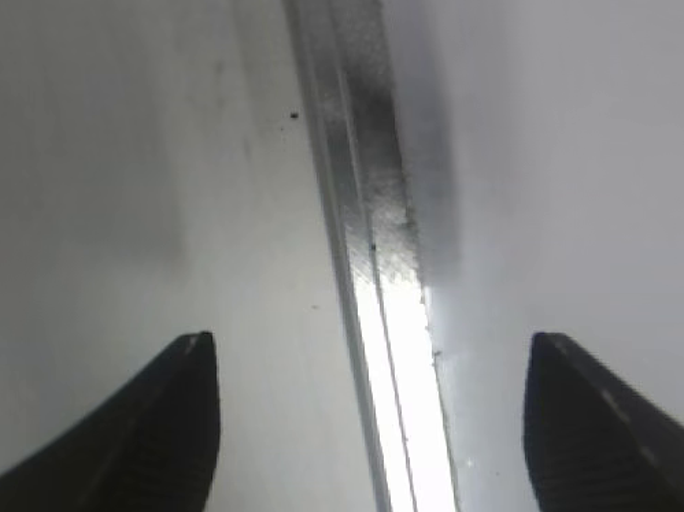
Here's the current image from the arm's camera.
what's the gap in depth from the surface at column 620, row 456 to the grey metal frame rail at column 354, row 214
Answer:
0.082 metres
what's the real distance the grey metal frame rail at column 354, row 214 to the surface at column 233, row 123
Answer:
0.036 metres
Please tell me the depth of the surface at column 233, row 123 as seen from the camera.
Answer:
0.156 metres
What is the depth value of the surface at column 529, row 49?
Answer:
0.158 metres
